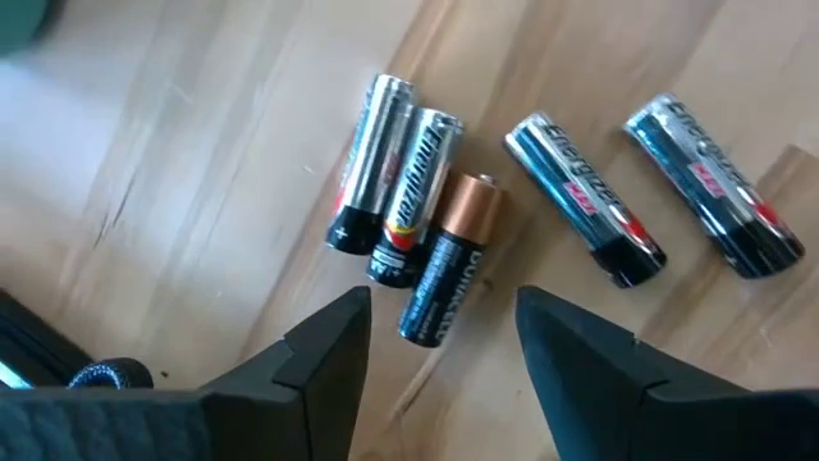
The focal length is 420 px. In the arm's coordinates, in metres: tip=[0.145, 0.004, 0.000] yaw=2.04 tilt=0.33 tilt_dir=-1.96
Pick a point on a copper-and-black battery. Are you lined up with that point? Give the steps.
Copper-and-black battery: at (474, 205)
Where the gripper would land: (452, 301)
Gap right in the image ≈ 0.006 m
Gap up in the image ≈ 0.026 m
Image right, in the arm's axes = (cos(yaw), sin(yaw)) = (cos(2.04), sin(2.04)) = (-0.452, 0.892)
Image up, in the arm's axes = (-sin(yaw), cos(yaw)) = (-0.892, -0.452)
Move = gap right × image right + gap up × image up = 0.006 × (-0.452, 0.892) + 0.026 × (-0.892, -0.452) = (-0.026, -0.006) m
Target = tip + move = (0.145, 0.004) + (-0.026, -0.006) = (0.119, -0.002) m
Distance to move = √((-0.026)² + (-0.006)²) = 0.027 m
Lined up (within 0.02 m)? 0.027 ≥ 0.02, so no
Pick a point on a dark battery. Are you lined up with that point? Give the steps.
Dark battery: at (374, 161)
Where the gripper would land: (452, 301)
Gap right in the image ≈ -0.021 m
Gap up in the image ≈ 0.039 m
Image right, in the arm's axes = (cos(yaw), sin(yaw)) = (cos(2.04), sin(2.04)) = (-0.452, 0.892)
Image up, in the arm's axes = (-sin(yaw), cos(yaw)) = (-0.892, -0.452)
Move = gap right × image right + gap up × image up = -0.021 × (-0.452, 0.892) + 0.039 × (-0.892, -0.452) = (-0.025, -0.036) m
Target = tip + move = (0.145, 0.004) + (-0.025, -0.036) = (0.120, -0.032) m
Distance to move = √((-0.025)² + (-0.036)²) = 0.044 m
Lined up (within 0.02 m)? 0.044 ≥ 0.02, so no
